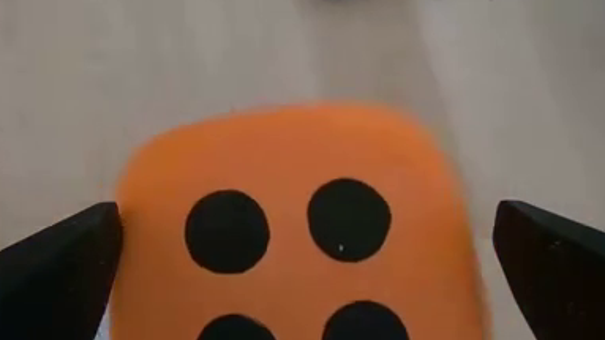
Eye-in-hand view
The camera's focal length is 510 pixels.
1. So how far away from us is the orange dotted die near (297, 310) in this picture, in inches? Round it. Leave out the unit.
4
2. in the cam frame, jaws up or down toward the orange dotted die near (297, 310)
down
